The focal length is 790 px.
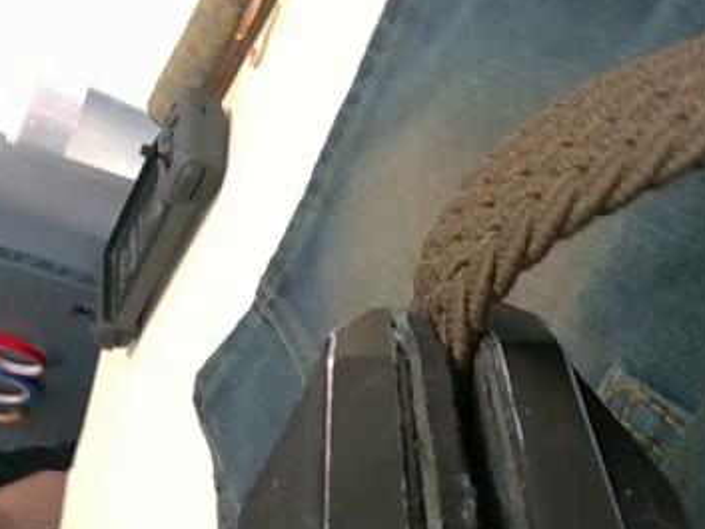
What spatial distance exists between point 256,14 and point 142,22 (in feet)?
0.818

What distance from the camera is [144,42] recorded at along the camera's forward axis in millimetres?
783

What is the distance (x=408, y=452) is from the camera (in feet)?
0.213

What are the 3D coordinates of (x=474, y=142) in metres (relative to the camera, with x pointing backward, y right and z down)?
(-0.231, 0.036, -0.036)

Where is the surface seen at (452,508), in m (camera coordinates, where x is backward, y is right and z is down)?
(-0.061, 0.008, 0.019)

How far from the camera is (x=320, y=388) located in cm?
7.0

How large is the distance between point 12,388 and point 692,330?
1.151m

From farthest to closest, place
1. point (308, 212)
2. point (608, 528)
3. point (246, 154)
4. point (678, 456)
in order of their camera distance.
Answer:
1. point (246, 154)
2. point (308, 212)
3. point (678, 456)
4. point (608, 528)

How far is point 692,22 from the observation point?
160 millimetres

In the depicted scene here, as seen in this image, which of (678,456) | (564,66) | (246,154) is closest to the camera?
(678,456)

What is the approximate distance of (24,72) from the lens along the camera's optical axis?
731mm

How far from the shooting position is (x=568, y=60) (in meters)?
0.198

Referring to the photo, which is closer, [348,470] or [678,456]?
[348,470]

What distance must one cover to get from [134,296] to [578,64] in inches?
18.28

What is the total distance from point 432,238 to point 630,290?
0.079 meters

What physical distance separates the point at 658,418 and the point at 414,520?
0.089m

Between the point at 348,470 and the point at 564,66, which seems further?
the point at 564,66

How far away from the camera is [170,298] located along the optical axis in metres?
0.570

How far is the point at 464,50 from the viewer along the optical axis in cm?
25.4

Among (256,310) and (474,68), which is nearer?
(474,68)

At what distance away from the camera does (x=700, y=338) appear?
0.131 m

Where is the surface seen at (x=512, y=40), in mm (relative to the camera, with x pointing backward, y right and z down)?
(-227, 46, -65)

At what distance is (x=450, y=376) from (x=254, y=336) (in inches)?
11.06
